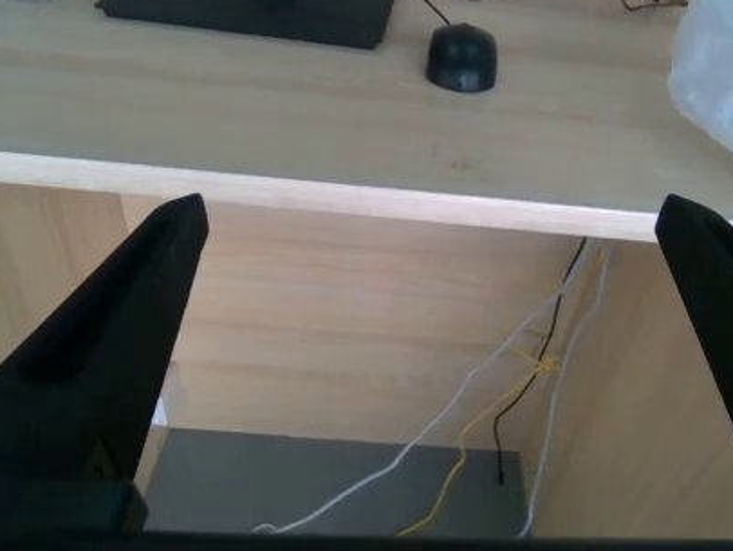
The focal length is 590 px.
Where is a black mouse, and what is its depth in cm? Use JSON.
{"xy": [463, 46], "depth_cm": 42.8}
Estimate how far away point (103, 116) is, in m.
0.342
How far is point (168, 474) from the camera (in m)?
1.136
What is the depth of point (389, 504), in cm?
113.9
